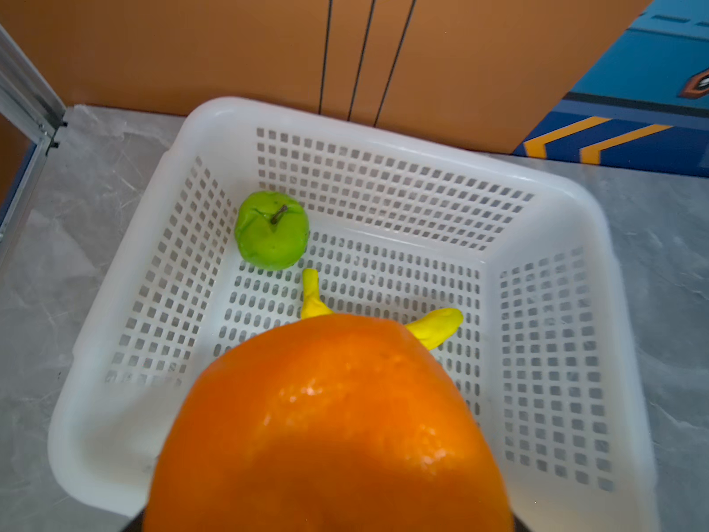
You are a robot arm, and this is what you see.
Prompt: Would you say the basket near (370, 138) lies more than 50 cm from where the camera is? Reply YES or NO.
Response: NO

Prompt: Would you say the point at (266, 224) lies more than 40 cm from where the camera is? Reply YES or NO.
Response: NO

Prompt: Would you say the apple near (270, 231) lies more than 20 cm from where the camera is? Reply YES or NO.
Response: YES

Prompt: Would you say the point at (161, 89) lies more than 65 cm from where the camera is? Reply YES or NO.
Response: NO

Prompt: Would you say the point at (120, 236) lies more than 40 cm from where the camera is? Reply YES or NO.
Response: NO

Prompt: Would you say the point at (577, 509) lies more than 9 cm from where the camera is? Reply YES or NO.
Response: YES

